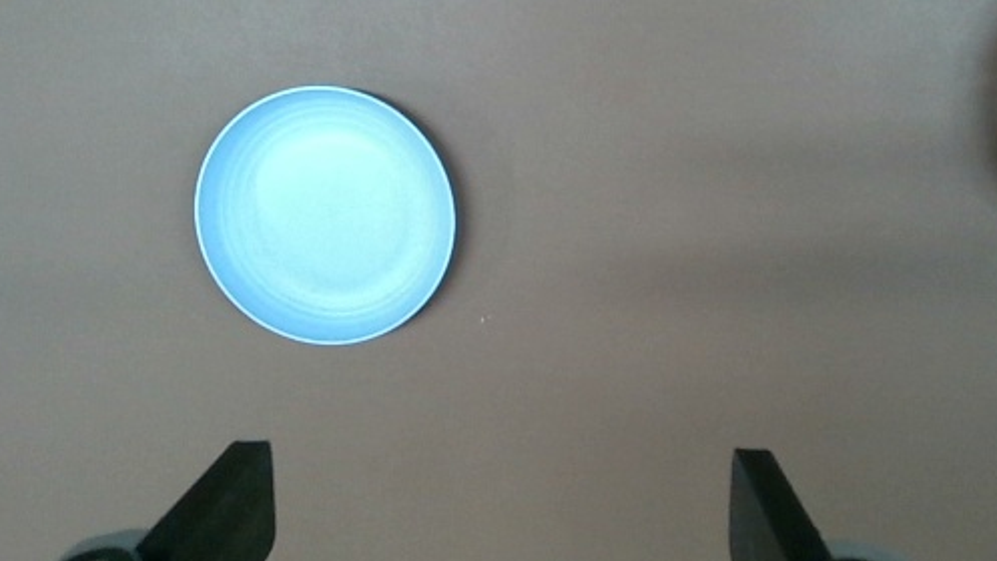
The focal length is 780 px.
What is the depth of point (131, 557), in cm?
10.9
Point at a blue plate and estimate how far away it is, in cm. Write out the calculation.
Location: (325, 211)
Edges: (195, 215), (454, 215)
Size in pixels = 454 - 195 = 259 px
True size ≈ 19.9 cm
Distance from the camera = focal length * true size / size in pixels = 780 * 19.9 / 259 = 59.9 cm
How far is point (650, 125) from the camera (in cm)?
59.5
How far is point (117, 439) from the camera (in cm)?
64.5
